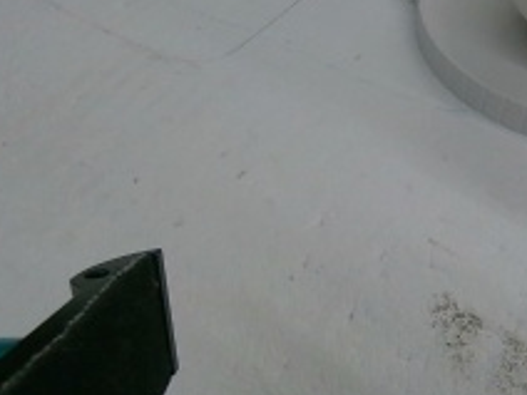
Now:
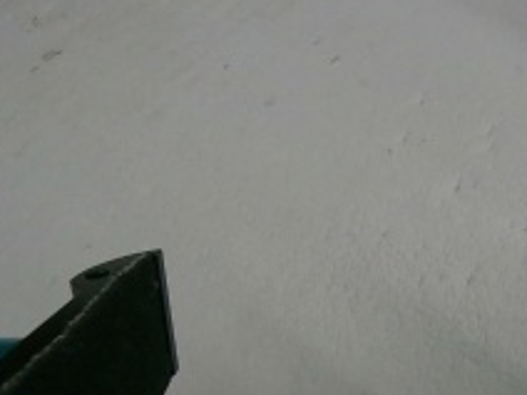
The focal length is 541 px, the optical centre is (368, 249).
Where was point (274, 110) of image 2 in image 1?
[183, 232]
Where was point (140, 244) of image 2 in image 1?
hidden
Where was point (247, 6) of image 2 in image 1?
[155, 109]
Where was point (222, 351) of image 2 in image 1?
out of view
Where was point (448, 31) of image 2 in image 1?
[347, 144]
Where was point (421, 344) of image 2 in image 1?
out of view
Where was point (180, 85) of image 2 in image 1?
[90, 202]
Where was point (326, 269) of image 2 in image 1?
out of view
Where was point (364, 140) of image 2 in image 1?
[268, 265]
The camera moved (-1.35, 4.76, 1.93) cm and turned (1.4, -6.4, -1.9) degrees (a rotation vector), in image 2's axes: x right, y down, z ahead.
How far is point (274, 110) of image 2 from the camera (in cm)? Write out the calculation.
Match in image 1: (183, 232)
Lens distortion: small
Corrected for the turn = (183, 232) rotated by (-1.4, 6.4, 1.9) degrees = (249, 241)
Shift in y = 241 − 110 = 131 px
Pixels from centre = 241 − 249 = -8 px
Depth = (focal length × move down − pixels from centre × move ahead) ÷ shift = (541 × 4.76 − (-8) × 1.93) ÷ 131 = (2575.16 − (-15.44)) ÷ 131 = 2590.6 ÷ 131 = 19.8 cm
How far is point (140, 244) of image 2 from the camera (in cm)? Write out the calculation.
Match in image 1: hidden, so can't triangulate
Depth by eye ≈ 16.9 cm
